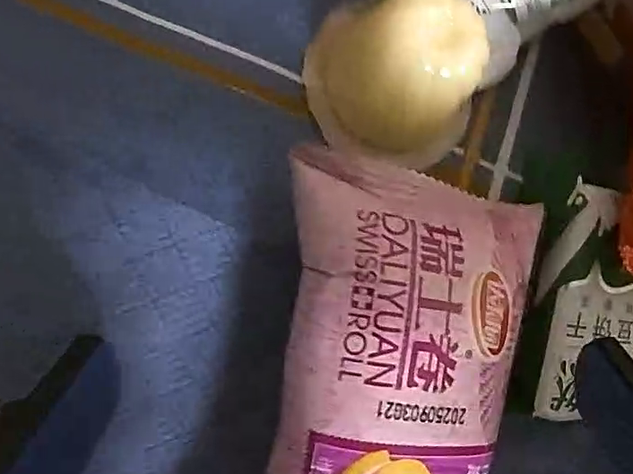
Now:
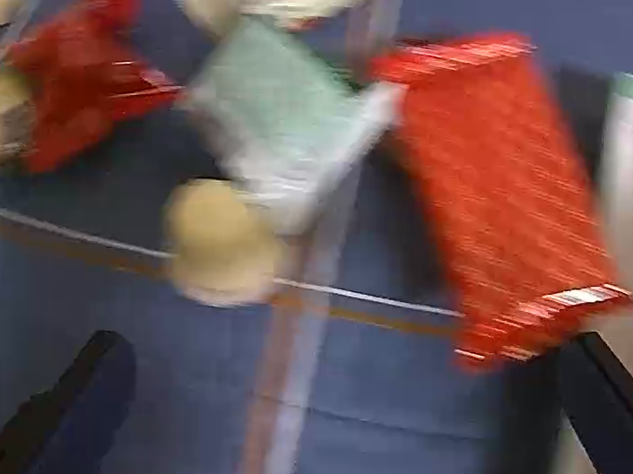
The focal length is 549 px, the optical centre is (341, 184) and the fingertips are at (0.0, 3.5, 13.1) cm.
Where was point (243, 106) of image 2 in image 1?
out of view
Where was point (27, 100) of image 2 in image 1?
out of view
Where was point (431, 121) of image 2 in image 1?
out of view
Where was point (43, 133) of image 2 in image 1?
out of view
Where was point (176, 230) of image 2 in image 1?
[381, 49]
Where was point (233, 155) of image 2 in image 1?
out of view
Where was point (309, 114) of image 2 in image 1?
out of view
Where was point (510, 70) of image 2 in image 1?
out of view
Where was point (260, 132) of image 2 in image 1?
out of view
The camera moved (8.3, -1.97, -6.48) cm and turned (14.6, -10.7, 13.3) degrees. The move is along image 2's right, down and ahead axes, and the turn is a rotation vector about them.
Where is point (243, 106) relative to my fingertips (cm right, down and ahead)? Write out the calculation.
Same point in image 1: out of view, so can't triangulate
Estimated depth ~ 20.1 cm
Right of the camera = (x - centre x) * depth / focal length = (243 - 341) * 20.1 / 549 = -3.6 cm
Down from the camera = (y - centre y) * depth / focal length = (106 - 184) * 20.1 / 549 = -2.9 cm
Offset = (right, down, depth) - fingertips = (-3.6, -2.9, 20.1) - (0.0, 3.5, 13.1) = (-3.6, -6.4, 7.0) cm
Would closing now pinch that exact spot? no
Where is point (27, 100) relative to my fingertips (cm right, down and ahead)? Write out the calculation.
Same point in image 1: out of view, so can't triangulate
Estimated depth ~ 22.0 cm
Right of the camera ~ -14.4 cm
Down from the camera ~ -3.8 cm
Offset = (right, down, depth) - fingertips = (-14.4, -3.8, 22.0) - (0.0, 3.5, 13.1) = (-14.4, -7.3, 8.9) cm
Would closing now pinch that exact spot? no
